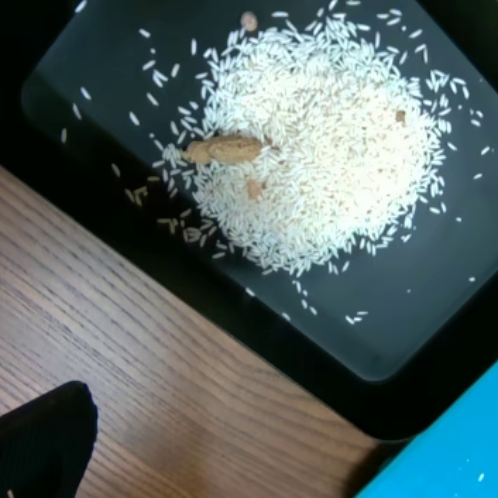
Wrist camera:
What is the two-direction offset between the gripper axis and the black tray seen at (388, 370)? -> 44 millimetres right / 116 millimetres down
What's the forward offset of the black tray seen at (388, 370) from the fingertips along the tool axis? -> 143 millimetres
